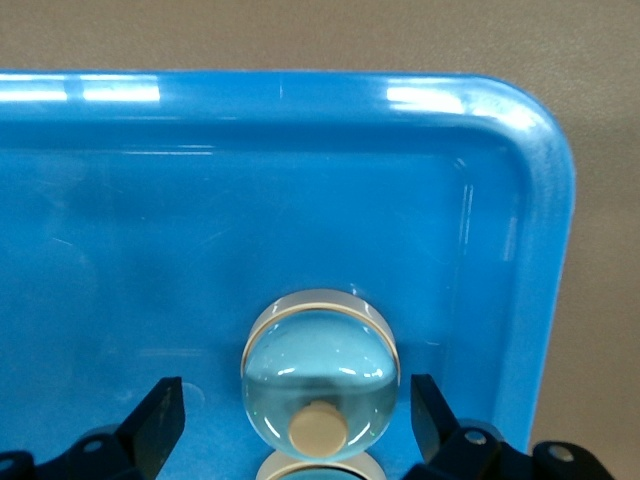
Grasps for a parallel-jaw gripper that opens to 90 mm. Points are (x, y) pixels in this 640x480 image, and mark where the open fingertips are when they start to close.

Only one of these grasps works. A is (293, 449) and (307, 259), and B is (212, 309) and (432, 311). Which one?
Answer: A

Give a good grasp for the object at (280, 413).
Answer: [[213, 354], [425, 366]]

